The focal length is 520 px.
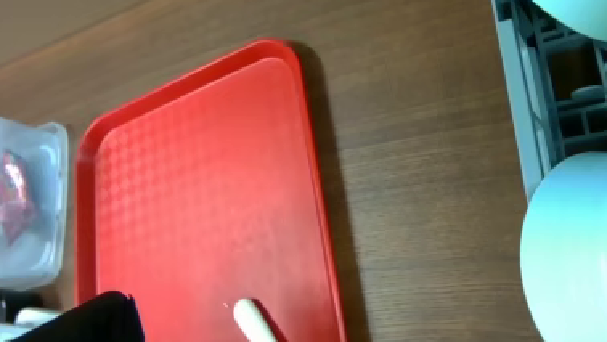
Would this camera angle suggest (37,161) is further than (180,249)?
Yes

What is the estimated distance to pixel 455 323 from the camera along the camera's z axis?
361mm

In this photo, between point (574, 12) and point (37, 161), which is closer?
point (574, 12)

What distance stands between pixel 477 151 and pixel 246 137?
0.22 metres

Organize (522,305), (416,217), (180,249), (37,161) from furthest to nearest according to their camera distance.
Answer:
(37,161) > (180,249) > (416,217) > (522,305)

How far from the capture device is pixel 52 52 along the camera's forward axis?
2.317 feet

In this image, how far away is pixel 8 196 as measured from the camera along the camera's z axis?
0.59 m

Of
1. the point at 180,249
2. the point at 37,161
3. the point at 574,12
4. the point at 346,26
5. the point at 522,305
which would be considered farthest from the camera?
the point at 37,161

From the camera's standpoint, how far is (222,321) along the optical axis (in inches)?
18.65

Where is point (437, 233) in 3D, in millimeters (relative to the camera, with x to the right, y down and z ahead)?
(99, 46, 378)

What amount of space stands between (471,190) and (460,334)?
0.10m

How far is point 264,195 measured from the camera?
472 millimetres

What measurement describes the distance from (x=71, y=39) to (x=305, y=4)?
1.161ft

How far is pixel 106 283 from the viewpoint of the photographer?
565mm

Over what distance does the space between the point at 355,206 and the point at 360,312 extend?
3.19 inches

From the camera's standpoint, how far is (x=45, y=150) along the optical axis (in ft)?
2.11

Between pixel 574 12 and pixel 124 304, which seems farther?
pixel 574 12

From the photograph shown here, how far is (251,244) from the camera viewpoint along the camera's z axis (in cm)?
47.1

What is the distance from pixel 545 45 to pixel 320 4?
21.8cm

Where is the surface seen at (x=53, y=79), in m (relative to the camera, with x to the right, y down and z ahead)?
(-0.307, -0.116, 0.692)

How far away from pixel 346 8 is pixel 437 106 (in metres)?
0.13

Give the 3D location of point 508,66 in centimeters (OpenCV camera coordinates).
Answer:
(11.1, -5.6, 26.6)

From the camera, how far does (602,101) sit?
311mm
